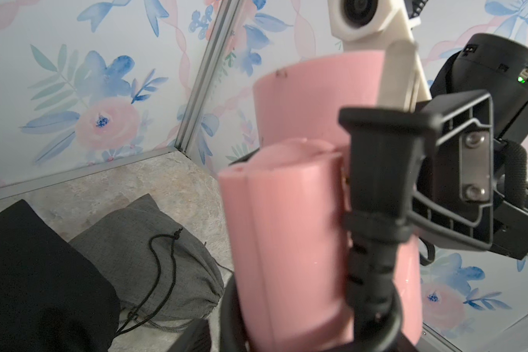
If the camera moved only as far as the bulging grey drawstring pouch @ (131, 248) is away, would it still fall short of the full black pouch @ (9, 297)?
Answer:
no
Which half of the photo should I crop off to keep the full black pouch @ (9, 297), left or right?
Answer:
right
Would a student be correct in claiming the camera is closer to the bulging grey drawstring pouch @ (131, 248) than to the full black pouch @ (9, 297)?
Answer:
no
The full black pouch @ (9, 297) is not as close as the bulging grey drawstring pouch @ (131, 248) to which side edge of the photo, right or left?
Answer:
right
